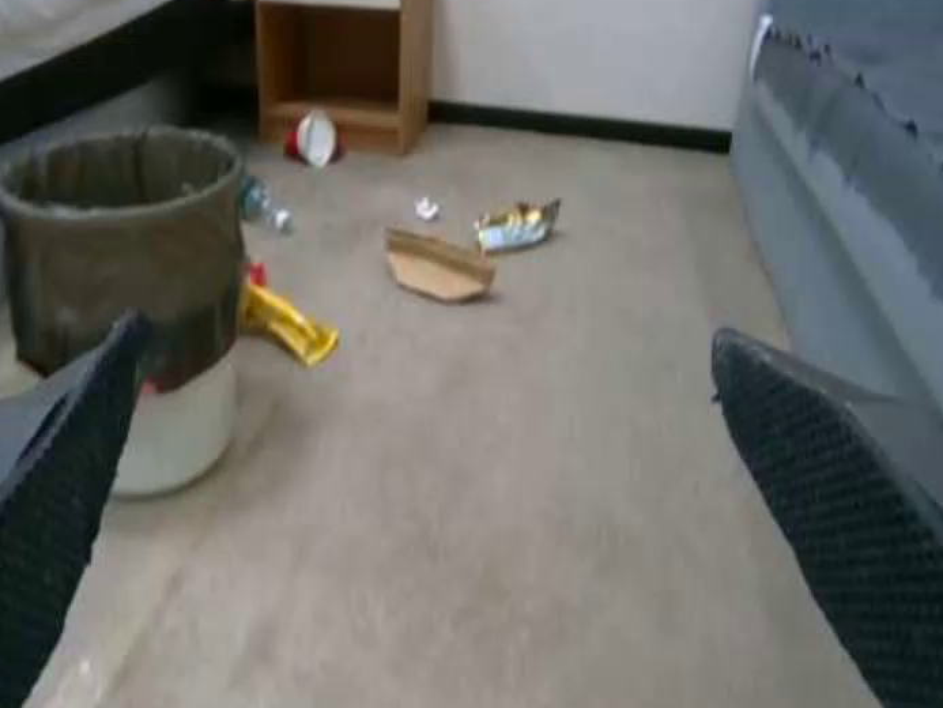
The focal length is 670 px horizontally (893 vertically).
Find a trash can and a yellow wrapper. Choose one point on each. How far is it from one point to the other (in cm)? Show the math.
Trash can: pixel (124, 219), depth ≈ 59.7 cm
Yellow wrapper: pixel (270, 315), depth ≈ 97.1 cm
Offset in the image plane ≈ 8.2 cm
Depth offset = 97.1 − 59.7 = 37.4 cm
Distance = √(offset in the image plane² + depth offset²) = √(8.2² + 37.4²) = 38.3 cm
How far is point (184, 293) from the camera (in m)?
0.657
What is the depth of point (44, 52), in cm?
104.4
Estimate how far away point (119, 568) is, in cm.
65.8
